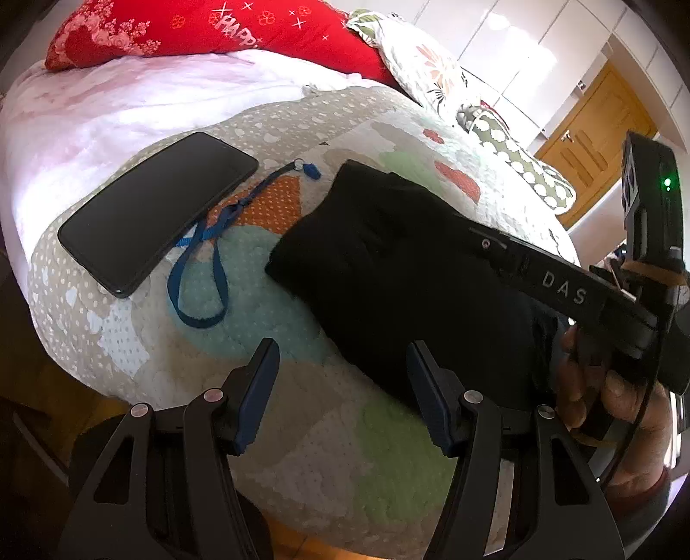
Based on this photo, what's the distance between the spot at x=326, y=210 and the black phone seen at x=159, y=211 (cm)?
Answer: Roughly 10.9 cm.
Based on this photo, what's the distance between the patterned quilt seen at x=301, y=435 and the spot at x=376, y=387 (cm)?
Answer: Roughly 5.0 cm.
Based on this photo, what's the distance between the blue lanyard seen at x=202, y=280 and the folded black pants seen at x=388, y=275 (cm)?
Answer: Roughly 10.5 cm.
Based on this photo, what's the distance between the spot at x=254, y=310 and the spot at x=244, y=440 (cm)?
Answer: Roughly 8.0 cm.
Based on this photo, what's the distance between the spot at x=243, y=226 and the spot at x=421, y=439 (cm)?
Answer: Roughly 17.3 cm.
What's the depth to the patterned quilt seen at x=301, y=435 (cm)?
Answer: Roughly 11.4 cm.
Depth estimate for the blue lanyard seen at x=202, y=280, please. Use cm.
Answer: Roughly 13.2 cm.
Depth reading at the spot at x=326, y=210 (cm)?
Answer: Roughly 16.1 cm.
